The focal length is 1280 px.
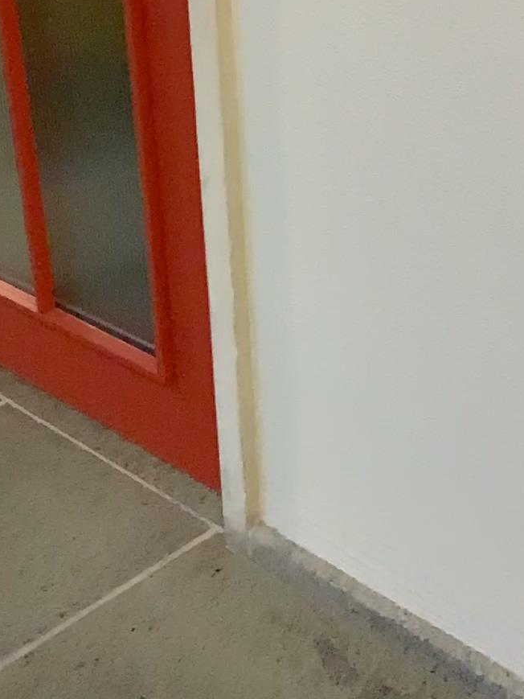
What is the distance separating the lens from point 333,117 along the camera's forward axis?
1.76 meters

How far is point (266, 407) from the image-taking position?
2105 mm

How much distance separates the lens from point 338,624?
210 cm

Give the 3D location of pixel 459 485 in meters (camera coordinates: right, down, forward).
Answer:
(0.28, 0.19, 1.85)

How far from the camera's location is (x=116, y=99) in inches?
137

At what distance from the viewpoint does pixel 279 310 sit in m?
2.00

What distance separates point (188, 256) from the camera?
7.26 feet

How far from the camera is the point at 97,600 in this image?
2196mm

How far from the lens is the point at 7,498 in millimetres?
2469

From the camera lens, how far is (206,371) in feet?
7.44
